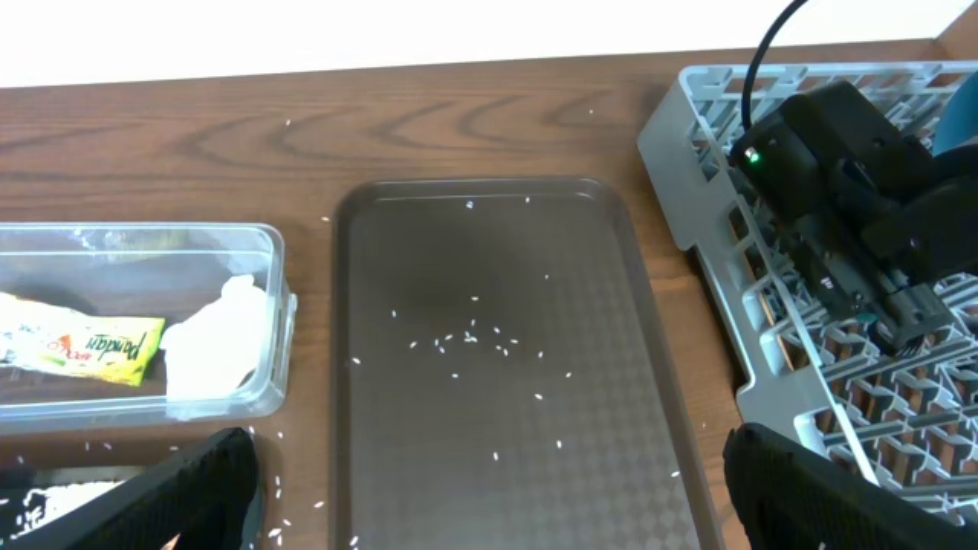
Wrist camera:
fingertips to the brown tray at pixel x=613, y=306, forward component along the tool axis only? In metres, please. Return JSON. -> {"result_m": 0.350}
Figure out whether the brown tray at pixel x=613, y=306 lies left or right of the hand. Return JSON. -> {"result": "right"}
